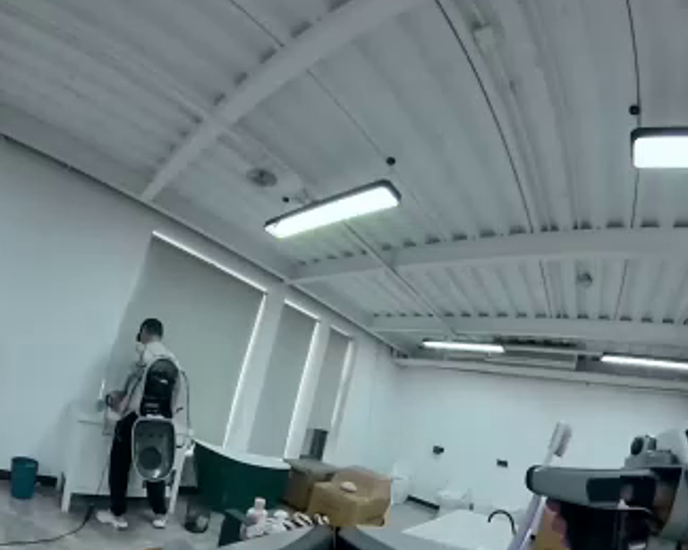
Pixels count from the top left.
distance pixel (612,398) and pixel (35,474)
A: 314 cm
B: 73 cm
C: 651 cm
D: 152 cm
C
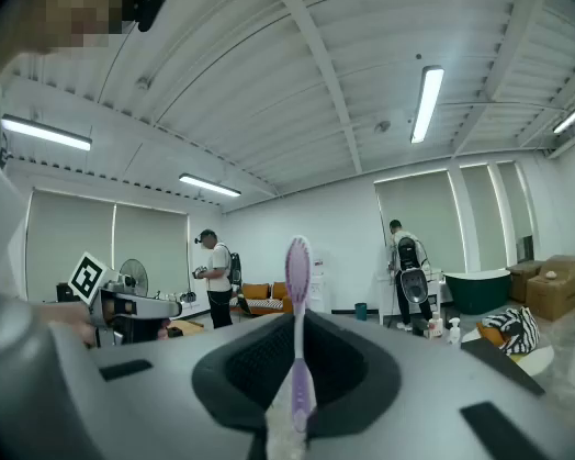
distance pixel (361,278) and pixel (396,183)
A: 414 cm
B: 194 cm
B
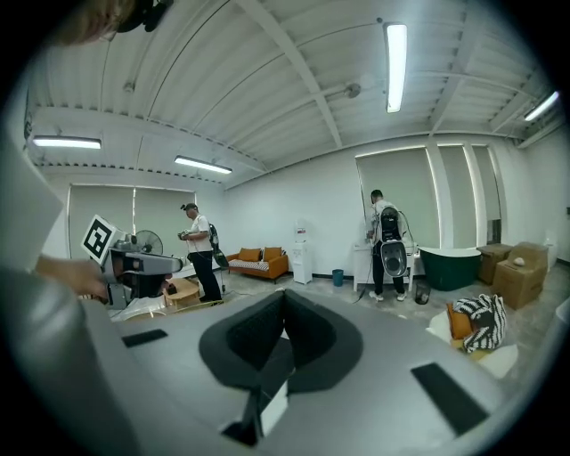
distance pixel (252,229) and pixel (216,229)
A: 283 cm
B: 130 cm
B
